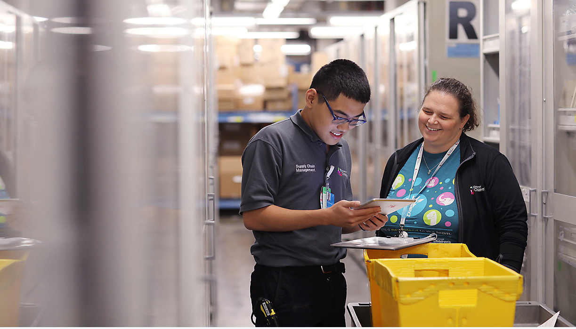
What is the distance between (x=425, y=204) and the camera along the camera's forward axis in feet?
6.46

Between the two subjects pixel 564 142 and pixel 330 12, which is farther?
pixel 330 12

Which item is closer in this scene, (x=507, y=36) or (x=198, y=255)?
(x=198, y=255)

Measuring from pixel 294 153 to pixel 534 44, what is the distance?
1638 millimetres

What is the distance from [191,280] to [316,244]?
0.82 metres

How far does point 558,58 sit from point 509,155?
0.74 meters

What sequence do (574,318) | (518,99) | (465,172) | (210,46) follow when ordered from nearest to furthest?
(465,172)
(574,318)
(518,99)
(210,46)

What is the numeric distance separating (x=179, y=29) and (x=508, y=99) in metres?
2.58

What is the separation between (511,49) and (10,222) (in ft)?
9.88

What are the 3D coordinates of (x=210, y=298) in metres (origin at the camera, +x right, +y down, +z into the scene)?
(-0.44, 0.76, 2.82)

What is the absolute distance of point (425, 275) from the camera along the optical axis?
1433 mm

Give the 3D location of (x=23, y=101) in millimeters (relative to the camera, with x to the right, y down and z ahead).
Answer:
(-346, -83, 652)

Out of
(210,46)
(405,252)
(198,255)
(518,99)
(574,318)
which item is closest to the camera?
(198,255)

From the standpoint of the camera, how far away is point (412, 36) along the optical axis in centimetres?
409

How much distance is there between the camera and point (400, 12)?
14.5 feet

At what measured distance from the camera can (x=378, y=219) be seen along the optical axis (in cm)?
184

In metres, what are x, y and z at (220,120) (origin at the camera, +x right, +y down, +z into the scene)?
(-1.15, -0.75, 8.45)

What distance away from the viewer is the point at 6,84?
64 centimetres

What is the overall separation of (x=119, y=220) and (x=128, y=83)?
19 centimetres

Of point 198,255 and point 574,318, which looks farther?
point 574,318

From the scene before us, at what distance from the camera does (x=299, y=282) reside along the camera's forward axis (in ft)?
6.11

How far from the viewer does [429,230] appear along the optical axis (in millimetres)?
1948

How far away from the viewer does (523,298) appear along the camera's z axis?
2961 millimetres
